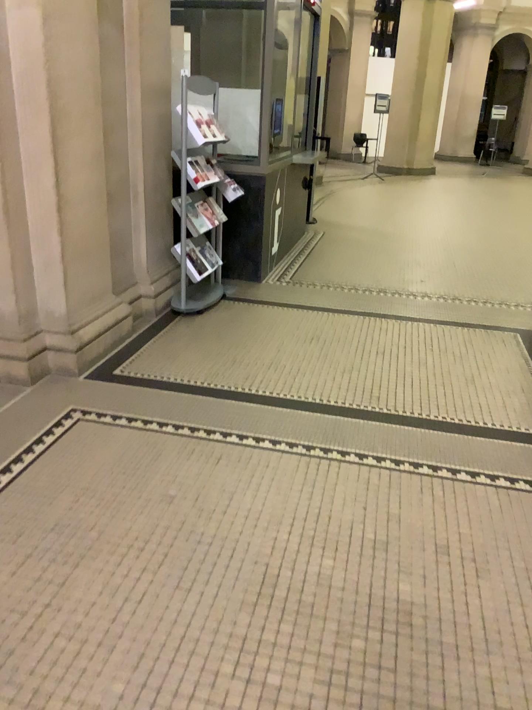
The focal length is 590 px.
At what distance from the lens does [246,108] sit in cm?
495

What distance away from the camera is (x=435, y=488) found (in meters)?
2.44

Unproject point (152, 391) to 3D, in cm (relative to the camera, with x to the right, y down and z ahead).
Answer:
(-61, 24, 317)

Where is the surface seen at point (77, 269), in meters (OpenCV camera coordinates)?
(-1.04, -0.43, 3.27)

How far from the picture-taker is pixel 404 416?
9.94 feet

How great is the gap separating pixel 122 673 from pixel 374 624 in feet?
2.45

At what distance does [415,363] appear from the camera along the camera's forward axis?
3.69 metres

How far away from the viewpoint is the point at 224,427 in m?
2.87

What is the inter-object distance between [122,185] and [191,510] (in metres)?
2.33

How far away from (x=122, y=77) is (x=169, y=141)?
0.75 meters

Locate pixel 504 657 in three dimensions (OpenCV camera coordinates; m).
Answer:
(0.69, 0.90, 1.70)

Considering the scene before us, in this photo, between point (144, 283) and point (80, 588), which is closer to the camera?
point (80, 588)

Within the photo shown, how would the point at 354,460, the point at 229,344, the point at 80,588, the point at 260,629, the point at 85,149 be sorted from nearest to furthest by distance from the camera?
the point at 260,629, the point at 80,588, the point at 354,460, the point at 85,149, the point at 229,344

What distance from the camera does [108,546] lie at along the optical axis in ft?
6.73

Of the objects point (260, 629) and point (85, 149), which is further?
point (85, 149)

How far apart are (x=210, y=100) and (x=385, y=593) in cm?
381

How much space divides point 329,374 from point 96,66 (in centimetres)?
216

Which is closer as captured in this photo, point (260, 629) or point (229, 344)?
point (260, 629)

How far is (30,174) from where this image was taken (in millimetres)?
2910

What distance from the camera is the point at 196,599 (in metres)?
1.85

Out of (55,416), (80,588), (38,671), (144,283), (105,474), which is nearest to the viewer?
(38,671)

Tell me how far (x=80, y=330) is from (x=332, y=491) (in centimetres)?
178

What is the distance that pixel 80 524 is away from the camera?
7.05 feet
